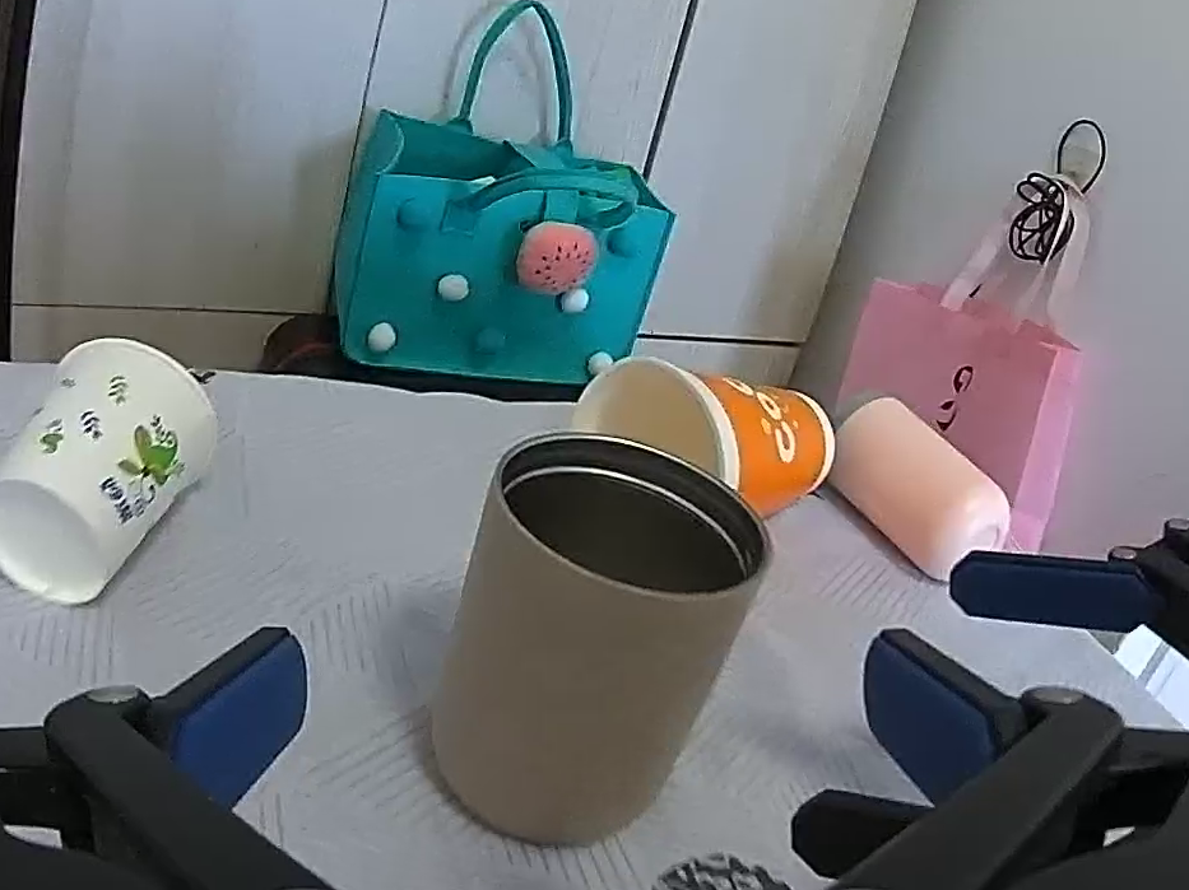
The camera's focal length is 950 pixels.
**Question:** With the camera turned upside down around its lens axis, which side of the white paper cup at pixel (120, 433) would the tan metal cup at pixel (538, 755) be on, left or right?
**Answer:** left

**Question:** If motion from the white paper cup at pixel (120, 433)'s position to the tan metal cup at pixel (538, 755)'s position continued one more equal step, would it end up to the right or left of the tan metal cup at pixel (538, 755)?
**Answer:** right

